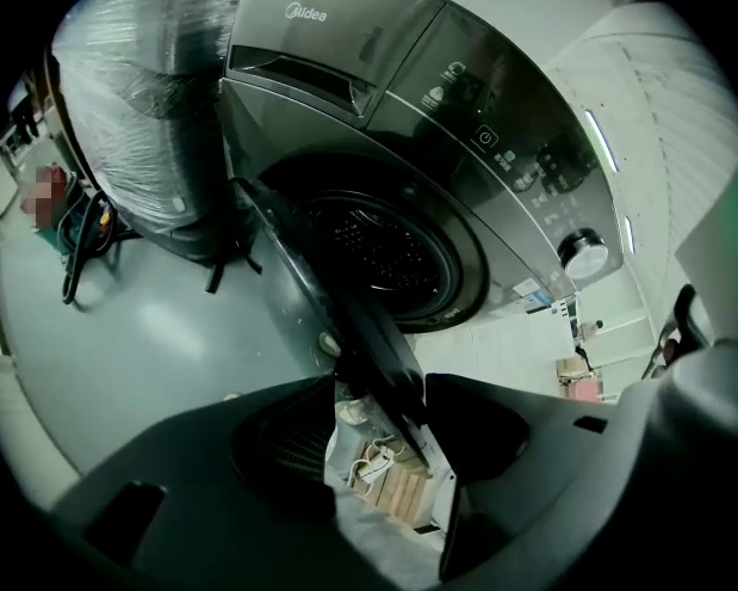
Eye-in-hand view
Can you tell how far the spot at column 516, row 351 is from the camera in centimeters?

about 189.9 cm

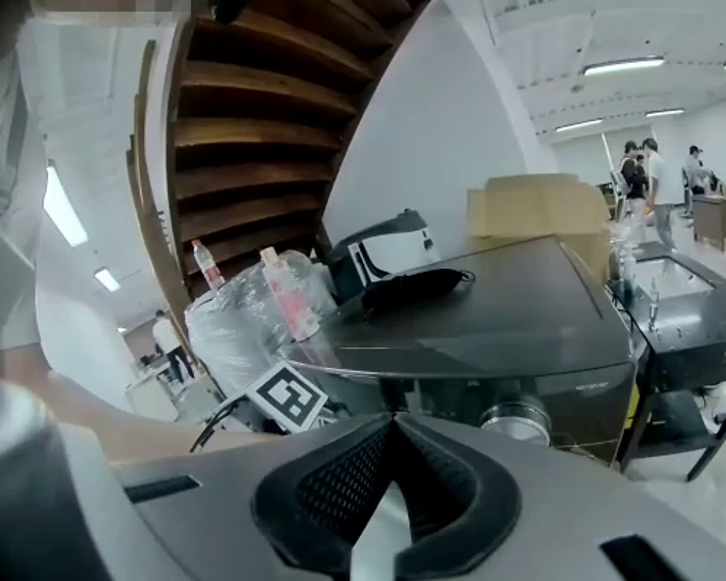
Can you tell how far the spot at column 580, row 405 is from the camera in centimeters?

about 10.8 cm

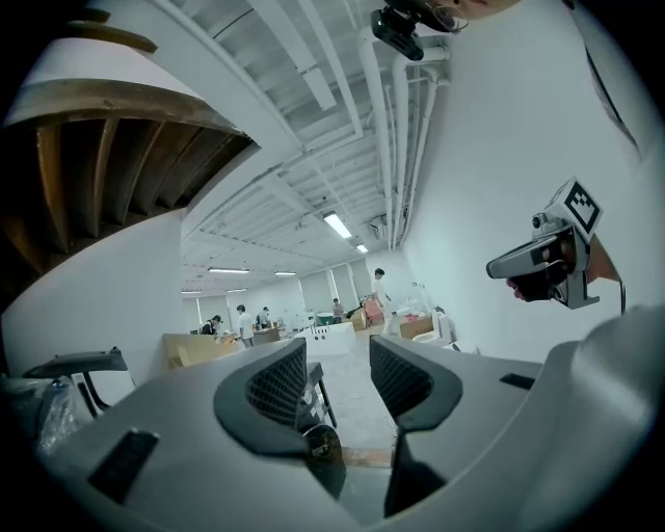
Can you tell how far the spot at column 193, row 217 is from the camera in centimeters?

about 139.6 cm

